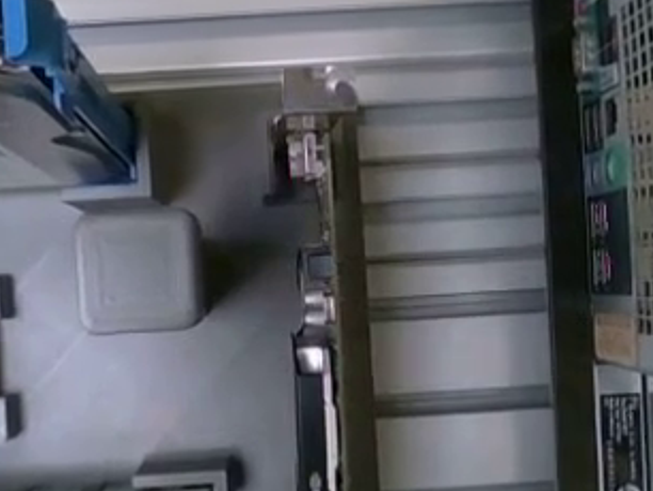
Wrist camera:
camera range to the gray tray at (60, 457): 0.327 m
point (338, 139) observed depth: 0.305 m
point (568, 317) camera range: 0.327 m
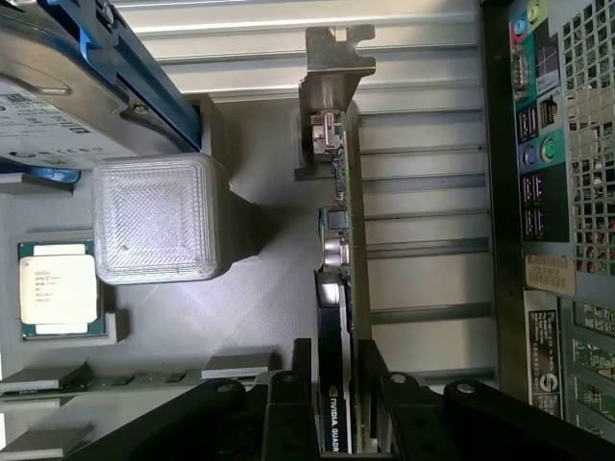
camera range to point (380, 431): 0.110 m
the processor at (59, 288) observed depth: 0.205 m
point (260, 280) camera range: 0.221 m
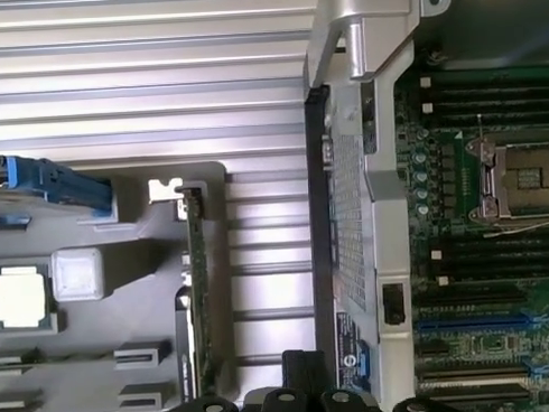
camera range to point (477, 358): 0.357 m
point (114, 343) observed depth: 0.368 m
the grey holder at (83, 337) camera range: 0.367 m
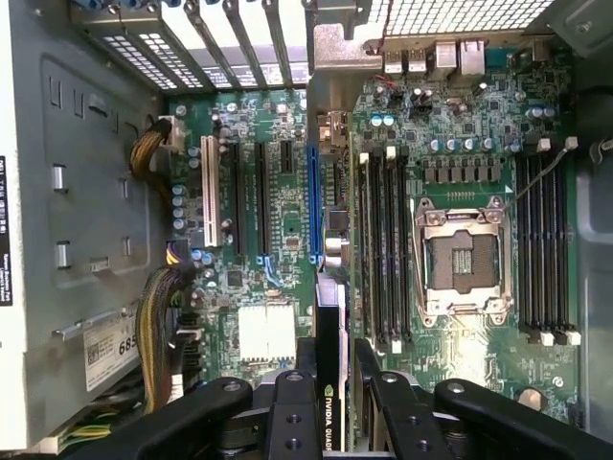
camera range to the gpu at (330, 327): 0.144 m
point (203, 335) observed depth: 0.308 m
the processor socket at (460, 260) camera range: 0.297 m
